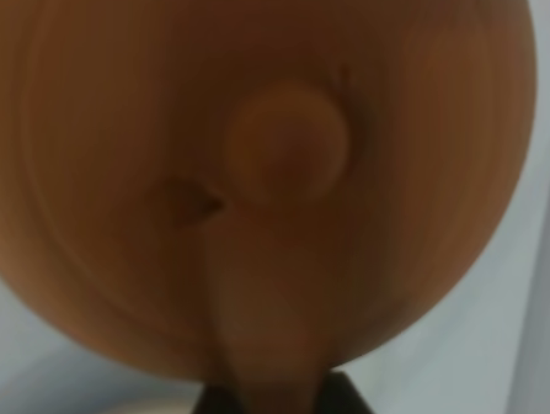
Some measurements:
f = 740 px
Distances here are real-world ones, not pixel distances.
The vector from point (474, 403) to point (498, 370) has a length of 1.7cm.
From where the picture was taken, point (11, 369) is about 16.9cm away.
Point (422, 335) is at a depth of 27.1cm.
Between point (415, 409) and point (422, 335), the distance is 3.1cm.
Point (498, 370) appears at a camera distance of 31.0cm.
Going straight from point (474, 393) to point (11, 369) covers 19.9cm.
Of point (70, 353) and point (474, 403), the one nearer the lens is point (70, 353).
